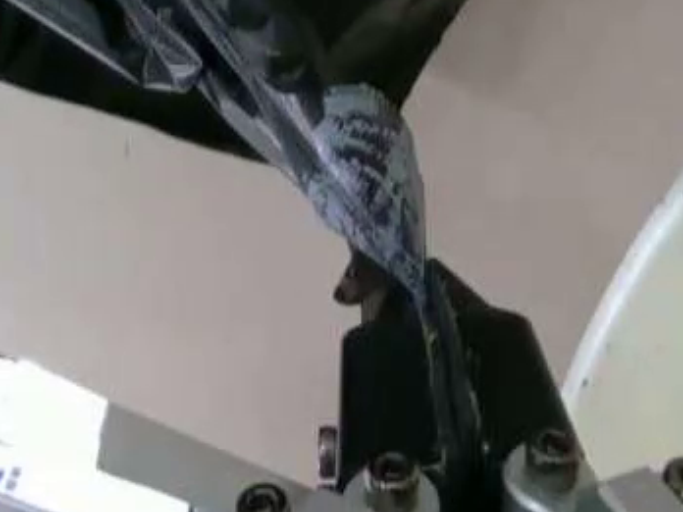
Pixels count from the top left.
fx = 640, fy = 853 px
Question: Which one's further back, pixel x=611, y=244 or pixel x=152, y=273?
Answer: Pixel x=152, y=273

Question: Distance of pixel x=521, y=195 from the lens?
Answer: Approximately 0.506m

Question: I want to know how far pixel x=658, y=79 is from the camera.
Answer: Approximately 0.440m

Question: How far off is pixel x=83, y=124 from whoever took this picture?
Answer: Approximately 0.523m

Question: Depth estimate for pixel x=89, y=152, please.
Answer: Approximately 0.539m

